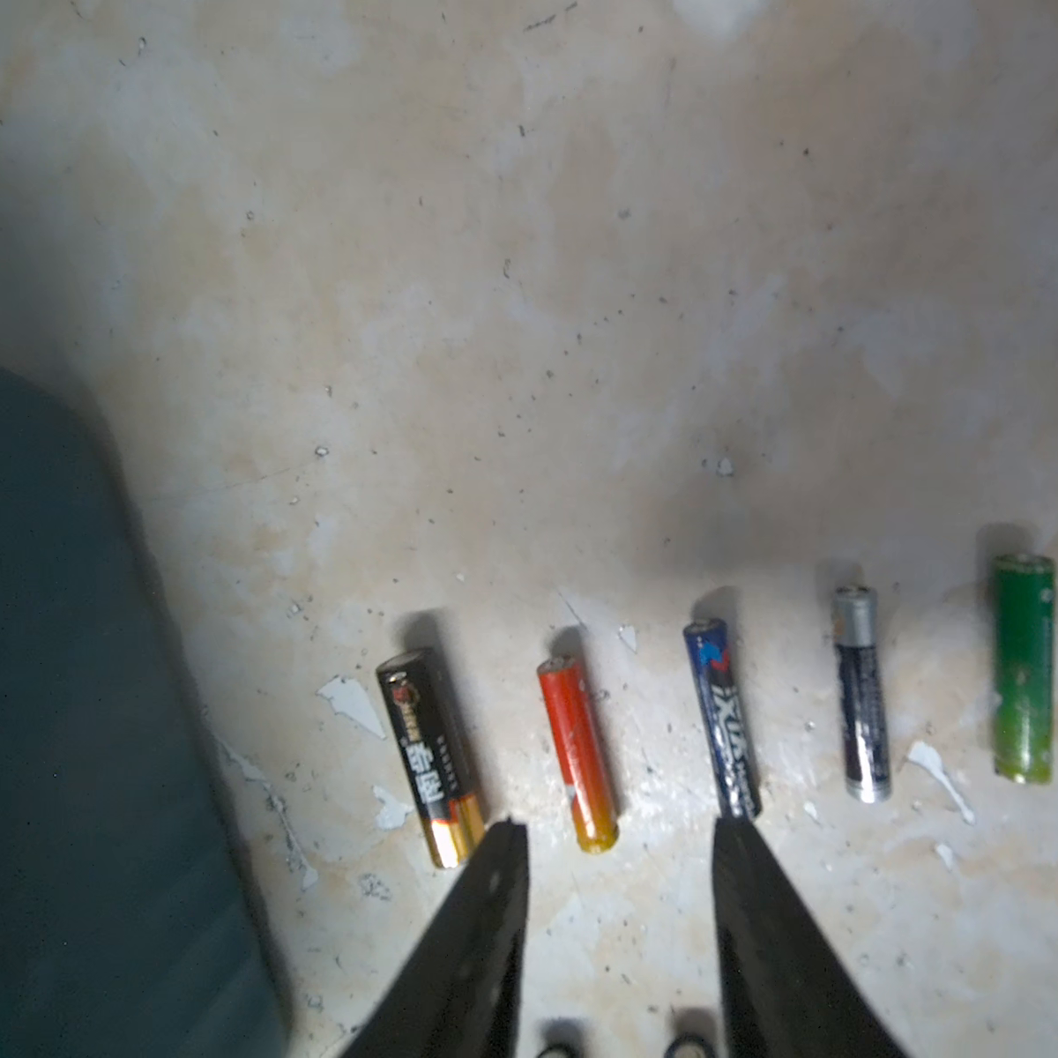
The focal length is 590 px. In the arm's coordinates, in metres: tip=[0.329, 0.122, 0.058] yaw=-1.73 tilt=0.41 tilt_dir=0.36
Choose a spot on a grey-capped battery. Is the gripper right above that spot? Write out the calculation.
Grey-capped battery: at (854, 600)
Spot straight below the gripper: (657, 722)
Error right in the image ≈ 0.040 m
Error up in the image ≈ 0.032 m
Image right, in the arm's axes = (cos(yaw), sin(yaw)) = (cos(-1.73), sin(-1.73)) = (-0.159, -0.987)
Image up, in the arm's axes = (-sin(yaw), cos(yaw)) = (0.987, -0.159)
Move = error right × image right + error up × image up = 0.040 × (-0.159, -0.987) + 0.032 × (0.987, -0.159) = (0.025, -0.045) m
New position = tip + move = (0.329, 0.122) + (0.025, -0.045) = (0.354, 0.077) m
Length of the move = √(0.025² + (-0.045)²) = 0.051 m
Lined up (within 0.02 m)? 0.051 ≥ 0.02, so no
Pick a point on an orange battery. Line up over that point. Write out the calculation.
Orange battery: at (561, 670)
Spot straight below the gripper: (657, 722)
Error right in the image ≈ -0.021 m
Error up in the image ≈ 0.014 m
Image right, in the arm's axes = (cos(yaw), sin(yaw)) = (cos(-1.73), sin(-1.73)) = (-0.159, -0.987)
Image up, in the arm's axes = (-sin(yaw), cos(yaw)) = (0.987, -0.159)
Move = error right × image right + error up × image up = -0.021 × (-0.159, -0.987) + 0.014 × (0.987, -0.159) = (0.017, 0.019) m
New position = tip + move = (0.329, 0.122) + (0.017, 0.019) = (0.346, 0.141) m
Length of the move = √(0.017² + 0.019²) = 0.025 m
Lined up to begin with (within 0.02 m)? 0.025 ≥ 0.02, so no
